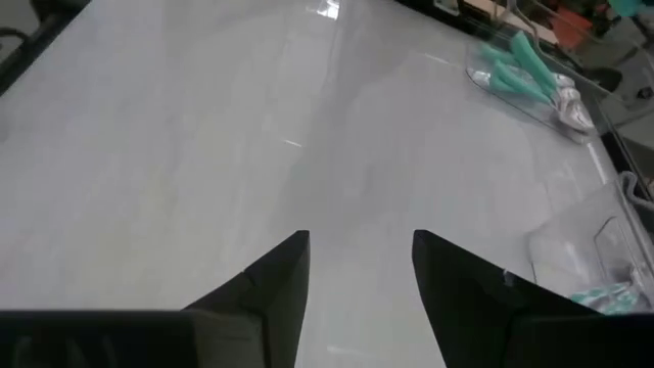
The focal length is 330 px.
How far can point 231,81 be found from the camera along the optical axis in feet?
1.05

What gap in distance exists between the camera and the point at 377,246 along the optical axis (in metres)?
0.29

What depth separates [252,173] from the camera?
0.914 feet

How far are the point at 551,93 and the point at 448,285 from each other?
0.57m

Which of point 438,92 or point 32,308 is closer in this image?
point 32,308

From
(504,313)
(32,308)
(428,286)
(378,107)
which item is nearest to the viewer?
(504,313)

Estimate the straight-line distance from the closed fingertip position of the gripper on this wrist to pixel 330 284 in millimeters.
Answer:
156

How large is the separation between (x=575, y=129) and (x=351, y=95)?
389 millimetres

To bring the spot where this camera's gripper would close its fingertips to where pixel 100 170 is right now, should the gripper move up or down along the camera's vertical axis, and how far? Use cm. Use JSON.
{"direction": "up", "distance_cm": 2.9}

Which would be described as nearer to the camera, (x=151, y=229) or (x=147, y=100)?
(x=151, y=229)

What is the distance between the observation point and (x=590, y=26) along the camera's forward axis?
8.316 ft

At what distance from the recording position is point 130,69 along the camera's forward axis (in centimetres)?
28.6

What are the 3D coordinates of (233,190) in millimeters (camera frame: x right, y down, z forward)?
(-76, 4, 264)

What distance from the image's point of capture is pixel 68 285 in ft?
0.64

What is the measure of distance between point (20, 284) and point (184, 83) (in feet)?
0.63

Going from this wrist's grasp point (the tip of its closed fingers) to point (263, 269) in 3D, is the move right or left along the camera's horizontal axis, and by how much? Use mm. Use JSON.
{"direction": "left", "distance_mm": 25}

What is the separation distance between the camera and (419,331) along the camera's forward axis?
26.1 centimetres

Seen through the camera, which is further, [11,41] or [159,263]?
[11,41]

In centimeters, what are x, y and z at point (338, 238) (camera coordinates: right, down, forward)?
(0.9, 4.5, 27.7)

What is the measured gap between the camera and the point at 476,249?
1.067 feet

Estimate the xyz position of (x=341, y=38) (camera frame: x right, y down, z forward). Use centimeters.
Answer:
(1.7, -19.0, 42.5)

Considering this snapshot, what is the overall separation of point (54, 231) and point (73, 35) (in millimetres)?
182

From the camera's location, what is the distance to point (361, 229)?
289 millimetres

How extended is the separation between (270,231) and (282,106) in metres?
0.13

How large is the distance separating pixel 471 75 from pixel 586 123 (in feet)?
0.67

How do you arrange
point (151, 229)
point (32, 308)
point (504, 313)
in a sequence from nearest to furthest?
point (504, 313), point (32, 308), point (151, 229)

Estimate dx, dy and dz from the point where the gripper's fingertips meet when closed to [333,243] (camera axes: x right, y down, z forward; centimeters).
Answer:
(-0.6, 3.0, 16.4)
